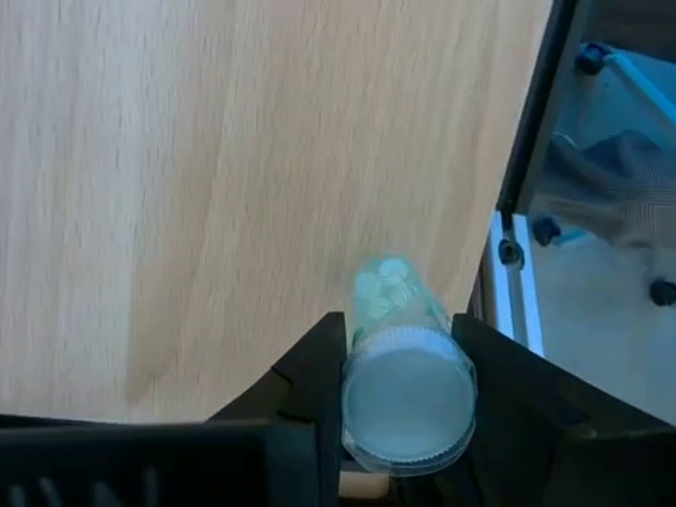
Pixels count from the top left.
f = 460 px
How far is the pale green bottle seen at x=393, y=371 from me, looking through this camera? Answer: Roughly 3.3 in.
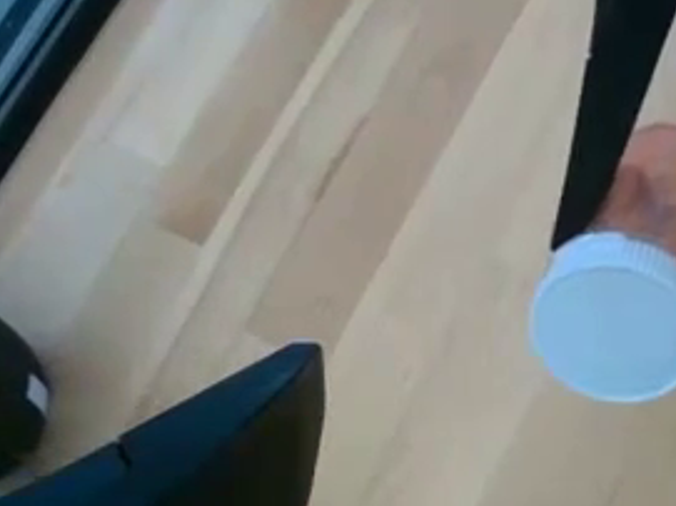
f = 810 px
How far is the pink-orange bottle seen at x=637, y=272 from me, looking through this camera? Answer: Roughly 4.4 in.
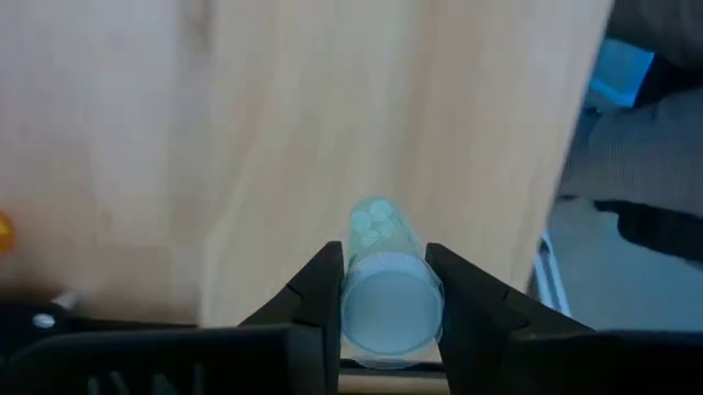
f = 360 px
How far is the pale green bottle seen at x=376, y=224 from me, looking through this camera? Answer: Roughly 5.4 in.
